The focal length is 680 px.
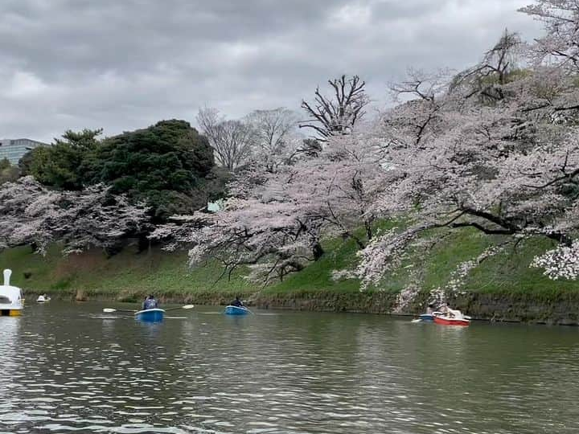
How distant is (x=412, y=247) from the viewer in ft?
113

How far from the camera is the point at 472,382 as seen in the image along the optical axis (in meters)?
13.0

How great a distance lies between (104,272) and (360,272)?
33.4 m

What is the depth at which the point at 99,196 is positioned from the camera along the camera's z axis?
56.3 meters

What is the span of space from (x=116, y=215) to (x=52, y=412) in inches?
1848

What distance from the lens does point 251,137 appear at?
63.9 meters

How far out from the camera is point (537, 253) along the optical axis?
98.5ft

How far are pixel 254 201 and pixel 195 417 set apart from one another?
3087 centimetres

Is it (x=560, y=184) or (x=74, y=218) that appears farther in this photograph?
(x=74, y=218)

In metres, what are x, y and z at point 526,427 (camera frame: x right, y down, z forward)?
(3.25, 2.89, 9.26)

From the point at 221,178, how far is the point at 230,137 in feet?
38.7

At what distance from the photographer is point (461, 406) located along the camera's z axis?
35.0ft

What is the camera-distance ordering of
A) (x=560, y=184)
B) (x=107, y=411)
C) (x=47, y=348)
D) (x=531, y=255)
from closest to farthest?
1. (x=107, y=411)
2. (x=47, y=348)
3. (x=560, y=184)
4. (x=531, y=255)

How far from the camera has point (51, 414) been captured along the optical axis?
982 centimetres

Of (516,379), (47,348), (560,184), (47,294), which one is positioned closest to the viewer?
(516,379)

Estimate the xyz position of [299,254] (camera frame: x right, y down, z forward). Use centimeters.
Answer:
(61, 228, 4122)

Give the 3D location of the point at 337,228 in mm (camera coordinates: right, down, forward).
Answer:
(2700, 657, 38116)

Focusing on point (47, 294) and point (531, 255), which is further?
point (47, 294)

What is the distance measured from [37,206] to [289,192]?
29543 mm

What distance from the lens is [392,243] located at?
27.7 metres

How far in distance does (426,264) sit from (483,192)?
10.3m

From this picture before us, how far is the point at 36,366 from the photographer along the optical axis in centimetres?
1490

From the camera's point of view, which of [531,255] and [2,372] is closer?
[2,372]
